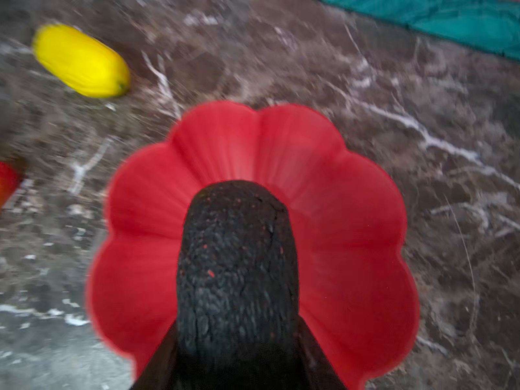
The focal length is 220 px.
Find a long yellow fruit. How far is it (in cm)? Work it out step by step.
Pixel: (74, 56)
Edges: (67, 84), (95, 39)
Size in the image = √((95 - 67)² + (84 - 39)²) = 53 px
Real size ≈ 5.6 cm
Depth = focal length × real size / size in the image = 220 × 5.6 / 53 = 23.2 cm
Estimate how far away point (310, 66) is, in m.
0.281
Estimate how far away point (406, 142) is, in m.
0.251
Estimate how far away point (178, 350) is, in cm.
6.9
